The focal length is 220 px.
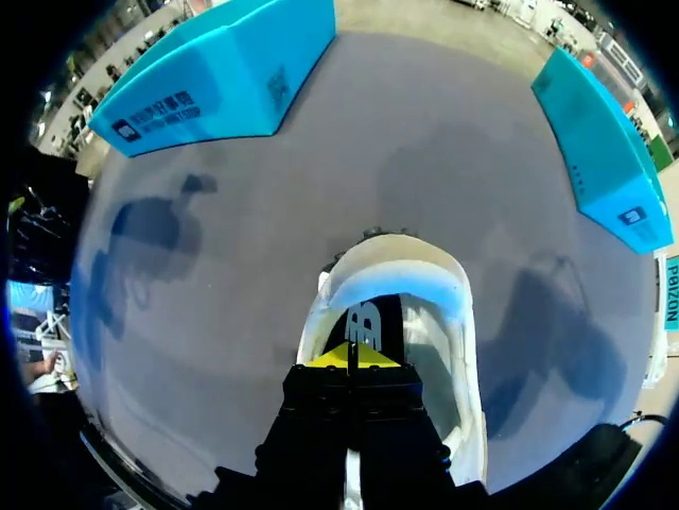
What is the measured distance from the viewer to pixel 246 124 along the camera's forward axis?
18.6 cm

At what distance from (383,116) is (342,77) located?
0.100 m

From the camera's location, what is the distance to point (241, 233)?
188 millimetres

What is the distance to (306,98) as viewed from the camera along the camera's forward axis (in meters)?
0.217

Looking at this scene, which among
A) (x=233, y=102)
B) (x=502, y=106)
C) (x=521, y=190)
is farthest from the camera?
(x=502, y=106)

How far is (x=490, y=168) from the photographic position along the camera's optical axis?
0.197 meters

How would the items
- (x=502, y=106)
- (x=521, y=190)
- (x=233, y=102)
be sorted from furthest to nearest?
1. (x=502, y=106)
2. (x=521, y=190)
3. (x=233, y=102)

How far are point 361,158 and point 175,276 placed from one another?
229mm

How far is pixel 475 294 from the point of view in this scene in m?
0.175

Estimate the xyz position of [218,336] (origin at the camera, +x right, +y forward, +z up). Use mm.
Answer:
(-127, 172, -70)

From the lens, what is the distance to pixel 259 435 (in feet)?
0.504

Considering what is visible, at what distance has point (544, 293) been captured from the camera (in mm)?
172

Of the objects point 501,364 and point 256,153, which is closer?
point 501,364

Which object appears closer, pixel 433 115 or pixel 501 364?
pixel 501 364

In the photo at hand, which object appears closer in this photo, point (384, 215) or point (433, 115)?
point (384, 215)

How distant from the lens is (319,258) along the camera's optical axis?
0.182 m

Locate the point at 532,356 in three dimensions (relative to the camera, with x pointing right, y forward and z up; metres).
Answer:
(0.184, 0.161, -0.098)

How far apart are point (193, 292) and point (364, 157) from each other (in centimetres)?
21.5

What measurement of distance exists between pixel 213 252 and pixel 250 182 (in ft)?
0.257

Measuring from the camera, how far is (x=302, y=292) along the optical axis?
17.8cm

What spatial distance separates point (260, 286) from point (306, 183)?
0.332ft

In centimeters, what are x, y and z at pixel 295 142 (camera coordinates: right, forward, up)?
(-6.1, 20.4, 12.3)

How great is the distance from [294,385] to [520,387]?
0.227 metres
